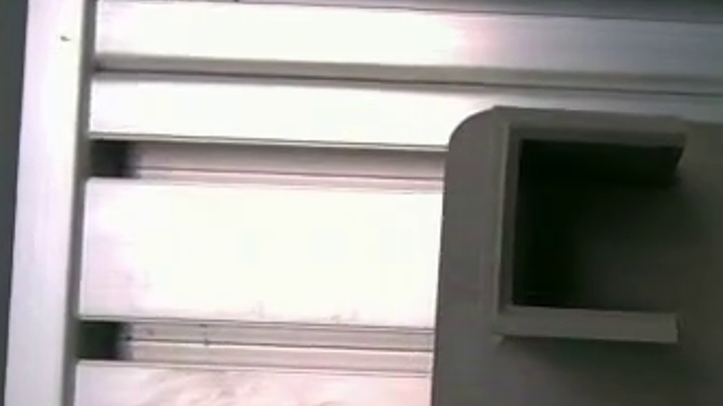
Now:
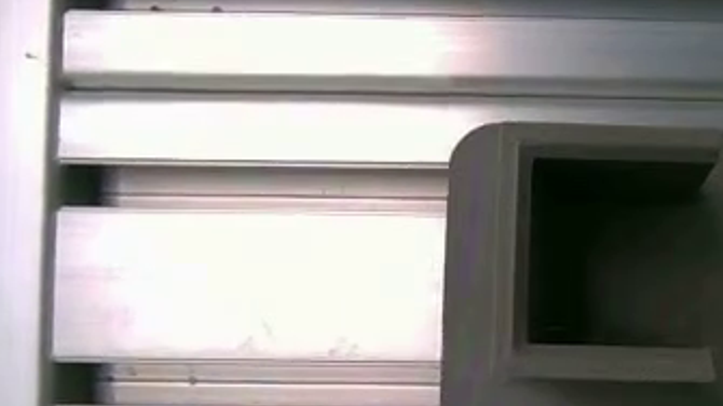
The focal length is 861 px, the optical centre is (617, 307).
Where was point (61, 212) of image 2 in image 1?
[90, 183]
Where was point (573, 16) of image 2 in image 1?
[565, 14]
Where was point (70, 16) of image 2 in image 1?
[102, 2]
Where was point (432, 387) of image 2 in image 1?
[427, 353]
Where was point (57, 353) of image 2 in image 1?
[82, 312]
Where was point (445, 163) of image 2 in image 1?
[446, 145]
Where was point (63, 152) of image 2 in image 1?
[93, 127]
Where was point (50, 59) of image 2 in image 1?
[83, 42]
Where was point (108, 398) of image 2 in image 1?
[128, 355]
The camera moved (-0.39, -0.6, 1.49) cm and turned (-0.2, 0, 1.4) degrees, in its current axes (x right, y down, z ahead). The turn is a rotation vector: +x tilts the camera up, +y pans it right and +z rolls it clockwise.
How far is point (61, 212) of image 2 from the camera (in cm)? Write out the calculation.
Match in image 1: (90, 183)
Lens distortion: too large to triangulate
Depth ≈ 17.1 cm
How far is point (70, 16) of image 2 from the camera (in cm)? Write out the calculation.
Match in image 1: (102, 2)
Lens distortion: too large to triangulate
Depth ≈ 17.2 cm
